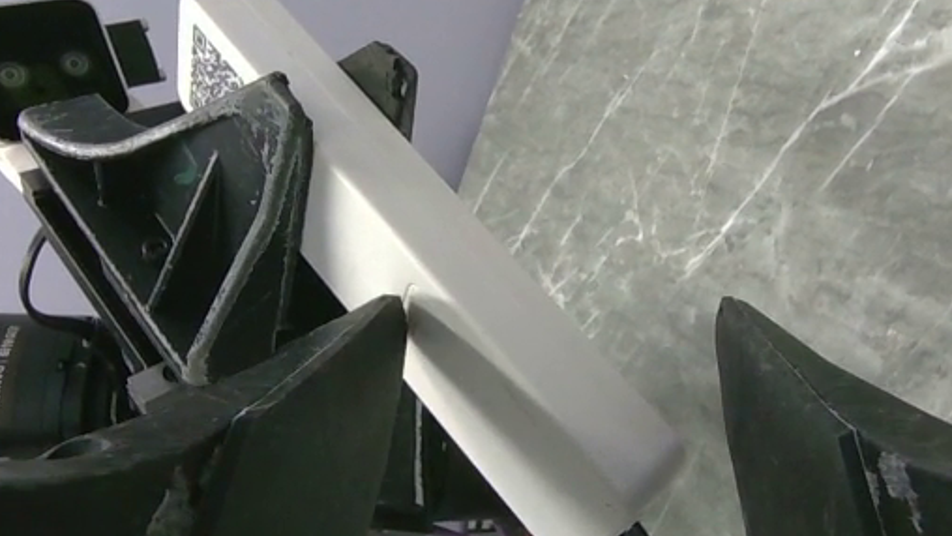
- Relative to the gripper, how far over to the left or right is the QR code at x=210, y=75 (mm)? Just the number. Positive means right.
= -80
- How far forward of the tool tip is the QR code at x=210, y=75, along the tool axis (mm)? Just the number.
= 50
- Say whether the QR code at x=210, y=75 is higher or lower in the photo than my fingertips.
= higher
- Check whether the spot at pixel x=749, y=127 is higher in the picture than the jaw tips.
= yes
